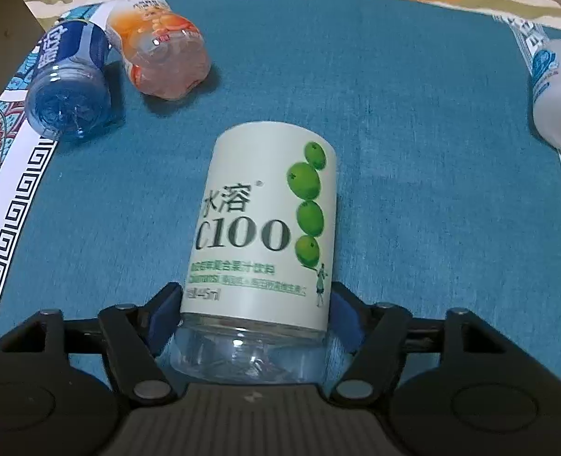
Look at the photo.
the point at (x=200, y=317) vs the point at (x=121, y=219) farther: The point at (x=121, y=219)
spatial distance the point at (x=320, y=163) to the point at (x=200, y=317): 0.07 m
the point at (x=322, y=291) depth estimate: 0.12 m
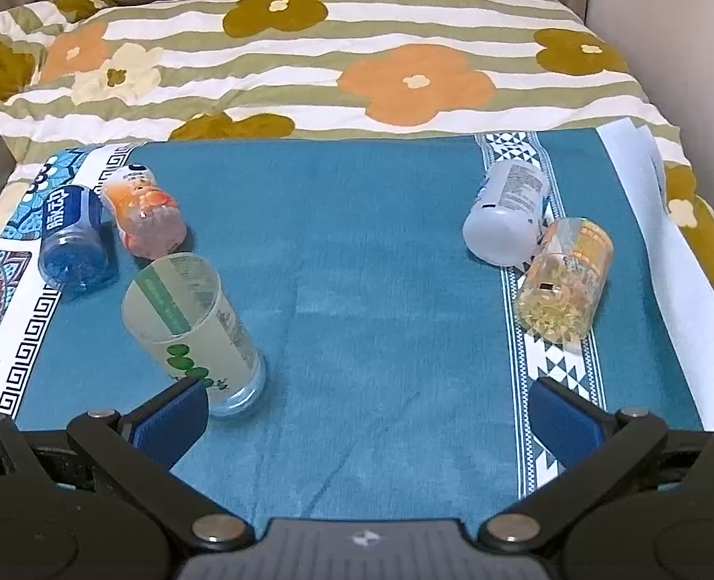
the point at (x=309, y=525) vs the point at (x=361, y=427) farther: The point at (x=361, y=427)
spatial distance the point at (x=18, y=523) to the point at (x=409, y=188): 0.44 m
the point at (x=248, y=5) depth estimate: 1.10 m
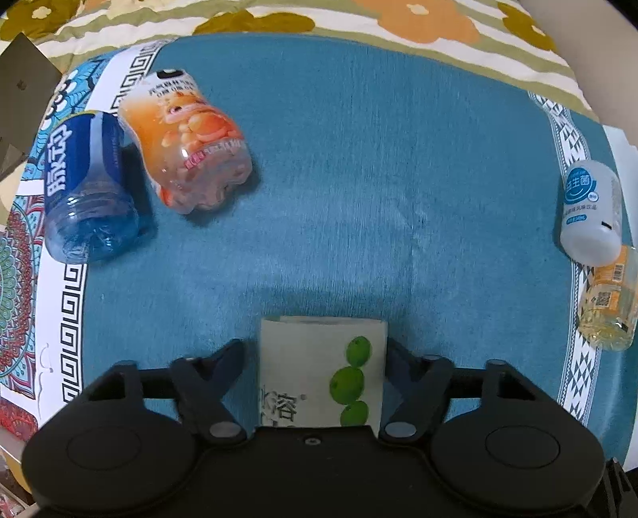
the point at (x=233, y=364) vs the point at (x=522, y=114) farther: The point at (x=522, y=114)
spatial distance the point at (x=311, y=336) to the point at (x=523, y=183): 0.22 m
the point at (x=170, y=331) depth estimate: 0.17 m
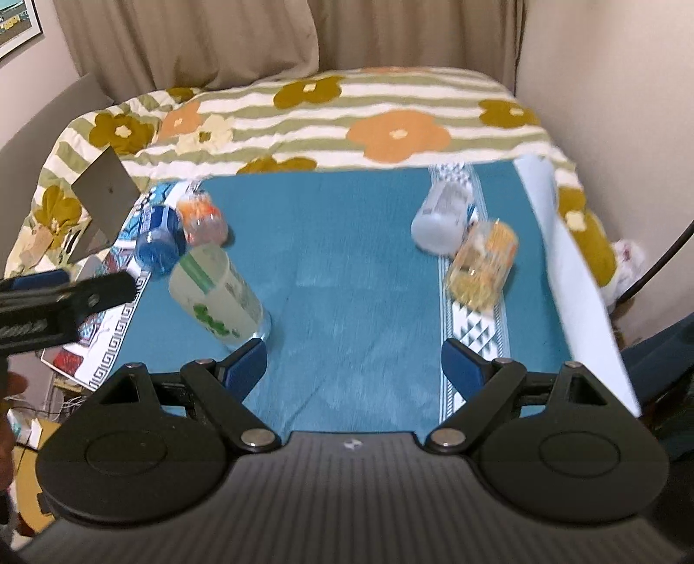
the point at (x=463, y=32) vs the point at (x=450, y=307) farther: The point at (x=463, y=32)
spatial distance the point at (x=619, y=265) to the point at (x=121, y=490): 0.91 m
the point at (x=462, y=458) depth estimate: 0.05 m
